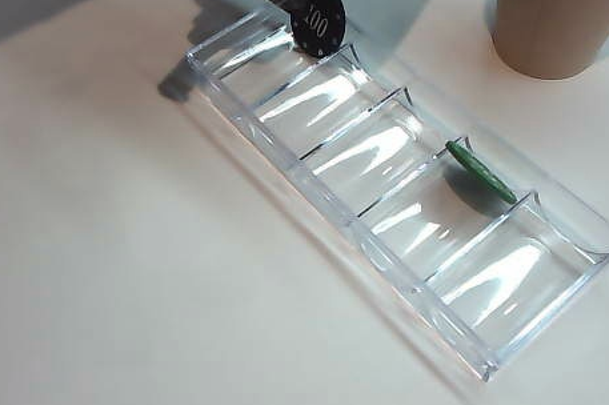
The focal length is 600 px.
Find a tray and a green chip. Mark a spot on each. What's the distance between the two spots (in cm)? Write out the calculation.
Tray: pixel (485, 268), depth ~ 26.1 cm
Green chip: pixel (468, 160), depth ~ 26.4 cm
Offset across the image ~ 4.7 cm
Depth offset = 26.4 - 26.1 = 0.3 cm
Distance = sqrt(offset across the image**2 + depth offset**2) = sqrt(4.7**2 + 0.3**2) = 4.7 cm
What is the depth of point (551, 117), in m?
0.298
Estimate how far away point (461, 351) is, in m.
0.244
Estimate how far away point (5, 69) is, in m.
0.341
